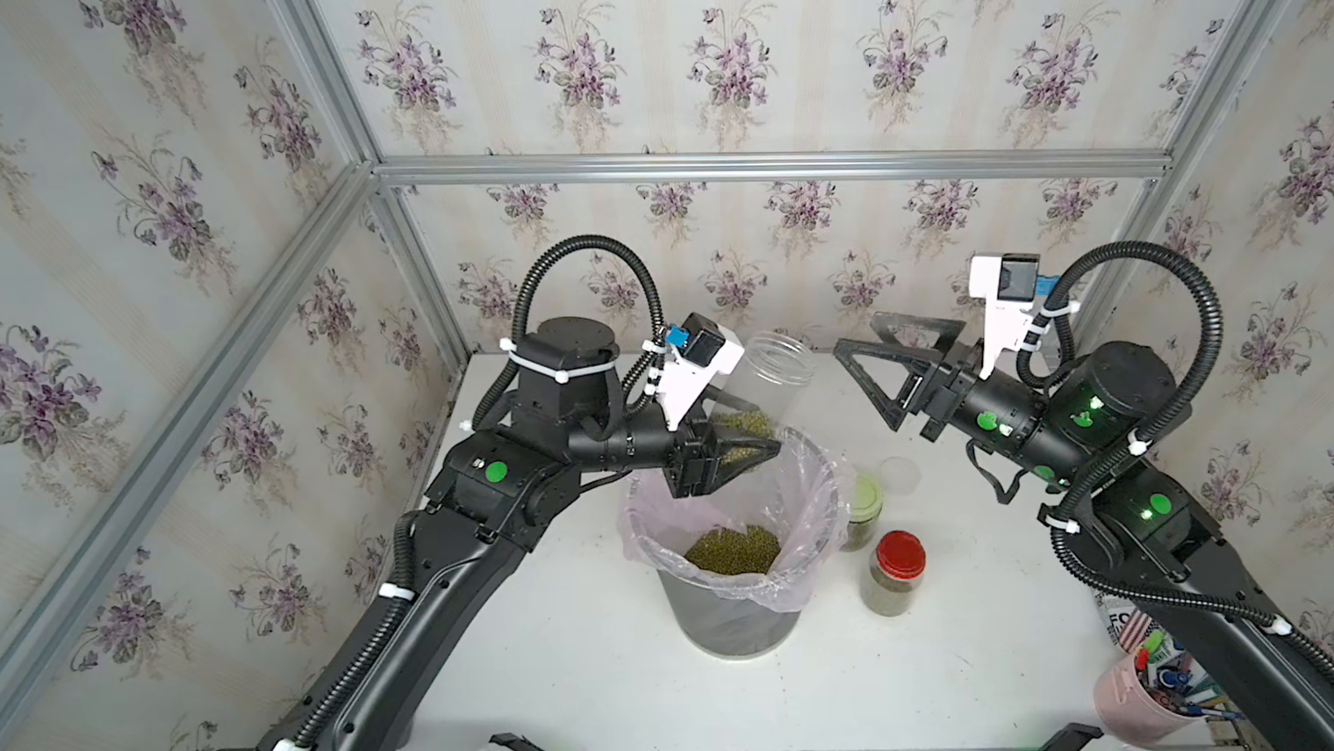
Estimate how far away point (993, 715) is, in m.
0.829
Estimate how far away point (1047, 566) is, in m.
0.962
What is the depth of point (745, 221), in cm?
107.8
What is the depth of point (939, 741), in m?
0.799
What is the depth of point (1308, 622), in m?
0.778
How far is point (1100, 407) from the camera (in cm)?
41.7
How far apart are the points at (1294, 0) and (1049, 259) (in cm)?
44.3
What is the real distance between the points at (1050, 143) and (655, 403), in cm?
79.4
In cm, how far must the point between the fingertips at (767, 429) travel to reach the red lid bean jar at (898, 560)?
33.0
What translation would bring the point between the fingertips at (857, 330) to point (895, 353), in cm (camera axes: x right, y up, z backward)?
1.7, -2.5, 6.5
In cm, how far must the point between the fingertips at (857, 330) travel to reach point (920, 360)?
9.0
